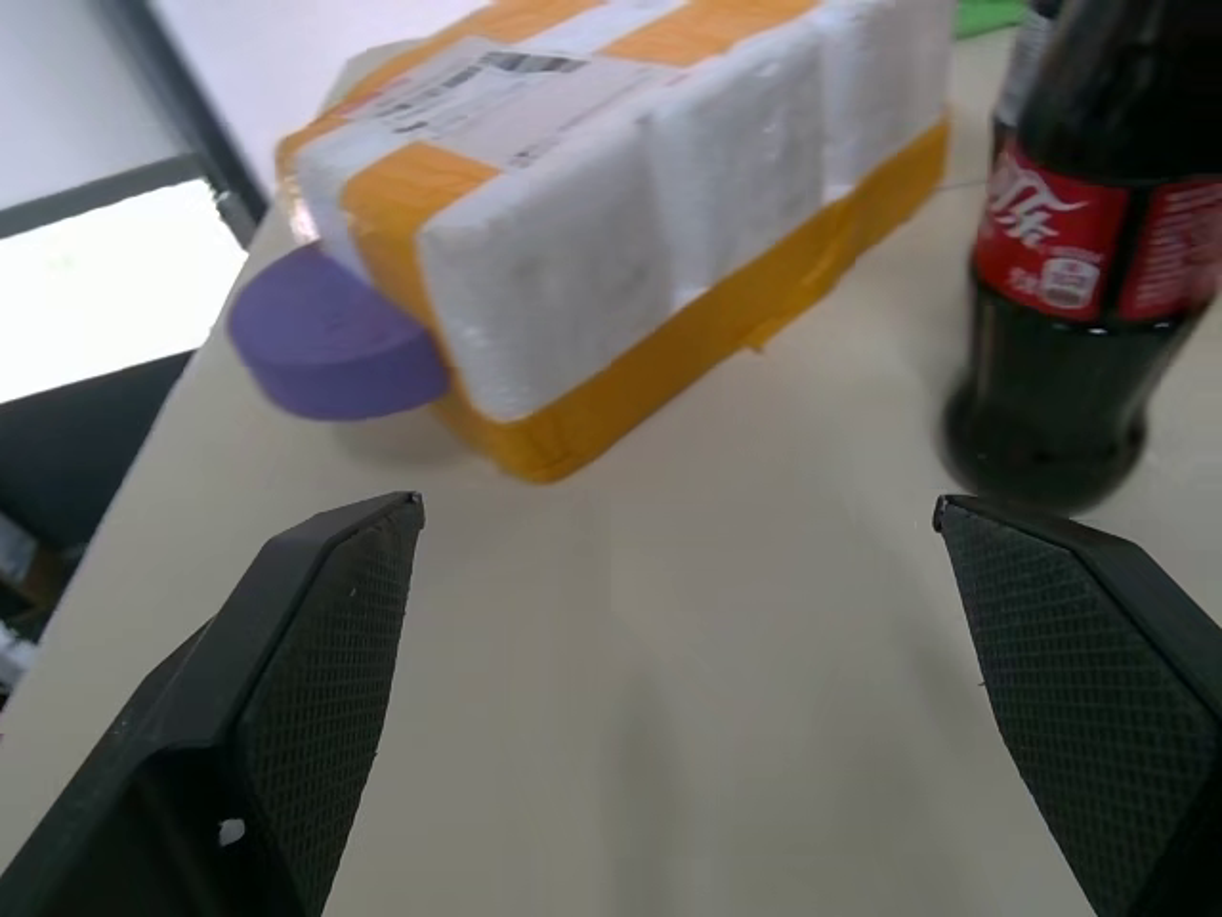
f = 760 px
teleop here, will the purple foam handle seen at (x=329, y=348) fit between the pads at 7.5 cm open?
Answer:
Yes
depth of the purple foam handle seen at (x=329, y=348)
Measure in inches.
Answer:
9.7 in
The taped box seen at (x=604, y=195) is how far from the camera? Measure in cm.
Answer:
23.1 cm
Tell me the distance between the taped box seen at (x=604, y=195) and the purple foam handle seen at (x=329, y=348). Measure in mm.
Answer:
101 mm
